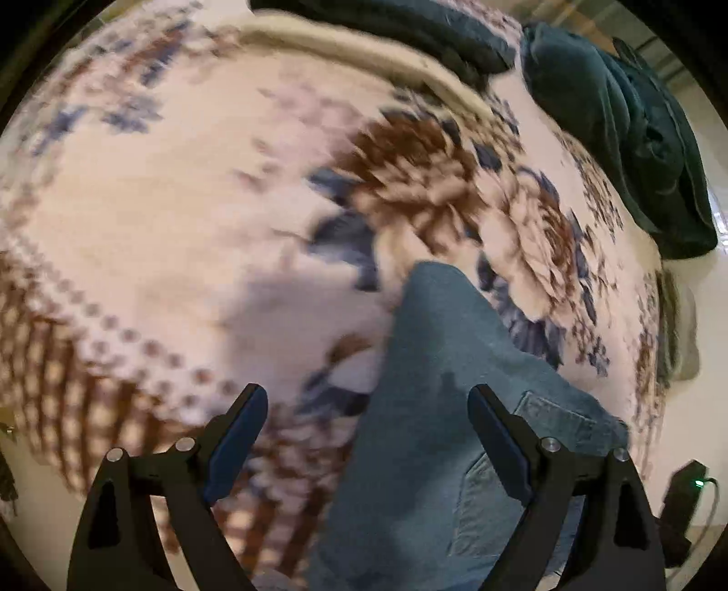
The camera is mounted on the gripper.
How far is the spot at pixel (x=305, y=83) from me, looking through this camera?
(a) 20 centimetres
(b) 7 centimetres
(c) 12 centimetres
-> (a) 20 centimetres
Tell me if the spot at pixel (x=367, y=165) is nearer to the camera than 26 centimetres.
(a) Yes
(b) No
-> (a) Yes
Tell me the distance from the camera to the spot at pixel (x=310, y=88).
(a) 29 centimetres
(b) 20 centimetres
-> (b) 20 centimetres
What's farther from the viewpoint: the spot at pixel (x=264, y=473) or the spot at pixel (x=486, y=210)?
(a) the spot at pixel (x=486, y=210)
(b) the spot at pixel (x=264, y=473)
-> (a) the spot at pixel (x=486, y=210)
